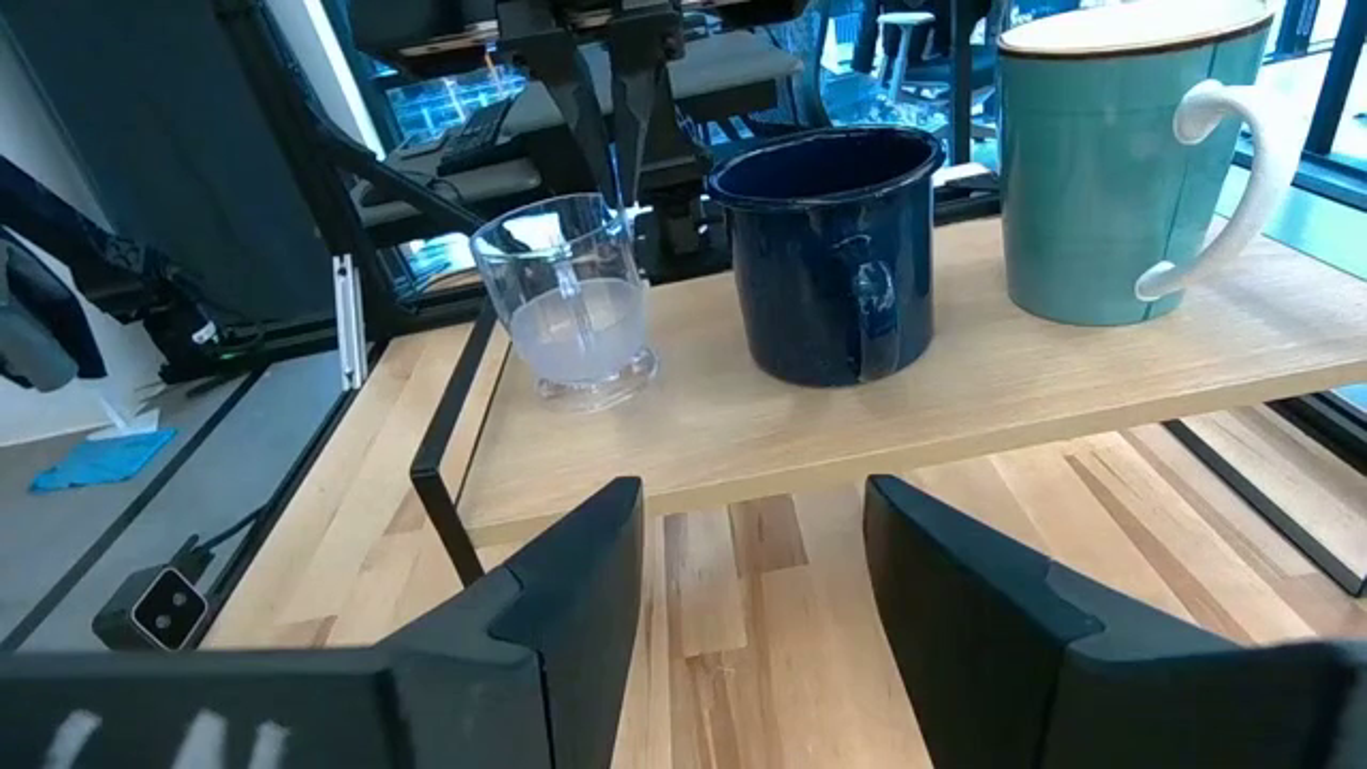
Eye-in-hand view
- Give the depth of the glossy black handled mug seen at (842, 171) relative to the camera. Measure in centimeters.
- 33 cm.
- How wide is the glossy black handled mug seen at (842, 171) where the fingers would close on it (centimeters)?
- 8 cm.
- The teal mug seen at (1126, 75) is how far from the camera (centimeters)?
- 25 cm.
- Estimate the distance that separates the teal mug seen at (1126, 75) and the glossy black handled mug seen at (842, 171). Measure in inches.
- 5 in.
